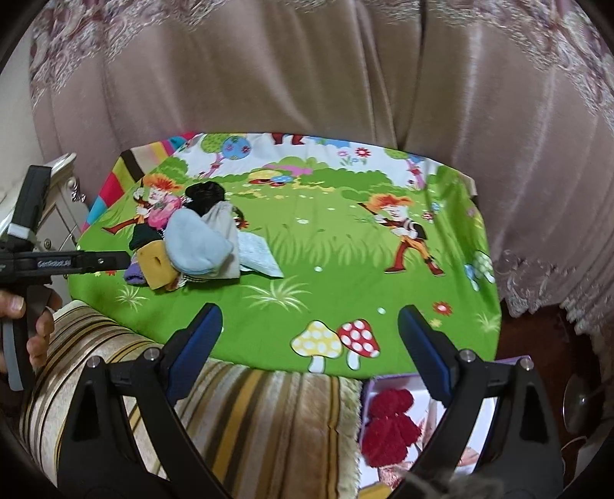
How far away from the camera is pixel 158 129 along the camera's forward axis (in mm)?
597

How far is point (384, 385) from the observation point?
257 mm

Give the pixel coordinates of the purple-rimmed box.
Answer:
[481, 422]

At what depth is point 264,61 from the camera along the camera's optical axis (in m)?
0.475

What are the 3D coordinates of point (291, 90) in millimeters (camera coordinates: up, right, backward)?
(402, -51, -548)

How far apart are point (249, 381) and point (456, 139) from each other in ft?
2.375

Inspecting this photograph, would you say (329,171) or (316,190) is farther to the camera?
(329,171)

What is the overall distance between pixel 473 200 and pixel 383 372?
0.368 m

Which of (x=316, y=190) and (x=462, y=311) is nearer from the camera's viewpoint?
(x=462, y=311)

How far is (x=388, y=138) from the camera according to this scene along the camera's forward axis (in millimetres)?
642

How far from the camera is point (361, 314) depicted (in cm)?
31.6

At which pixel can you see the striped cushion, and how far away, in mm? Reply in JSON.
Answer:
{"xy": [246, 415], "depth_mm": 153}

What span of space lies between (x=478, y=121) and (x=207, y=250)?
691 millimetres

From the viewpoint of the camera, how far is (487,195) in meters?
0.549

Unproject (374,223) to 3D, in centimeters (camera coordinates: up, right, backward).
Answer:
(3.0, 12.9, -46.9)

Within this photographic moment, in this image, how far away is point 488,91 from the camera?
380mm

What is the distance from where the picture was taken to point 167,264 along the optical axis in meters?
0.297

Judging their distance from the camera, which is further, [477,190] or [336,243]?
[477,190]

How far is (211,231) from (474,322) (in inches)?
16.47
